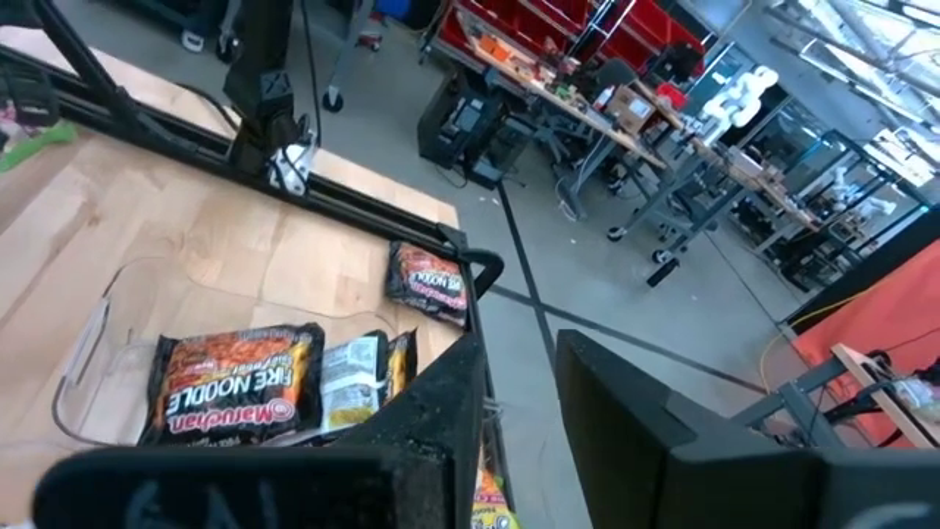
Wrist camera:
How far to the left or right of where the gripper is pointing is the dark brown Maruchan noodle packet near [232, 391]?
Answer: 219 mm to the left, approximately.
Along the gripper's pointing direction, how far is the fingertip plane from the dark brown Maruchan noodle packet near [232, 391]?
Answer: 249 mm forward.
